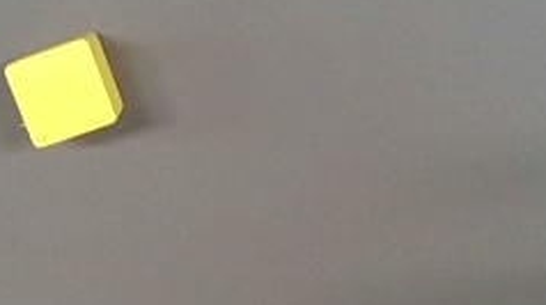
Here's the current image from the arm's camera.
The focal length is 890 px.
I need the width of the yellow block. Measure in centimetres. Digits only.
5.4
